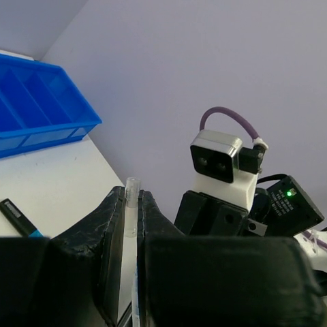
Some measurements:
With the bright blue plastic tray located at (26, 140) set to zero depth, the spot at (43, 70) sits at 0.172 m.
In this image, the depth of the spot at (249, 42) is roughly 0.666 m.
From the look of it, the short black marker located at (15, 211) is 0.420 m from the camera.
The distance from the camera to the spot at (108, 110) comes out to 0.802 m.
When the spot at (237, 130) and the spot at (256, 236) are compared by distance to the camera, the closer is the spot at (256, 236).
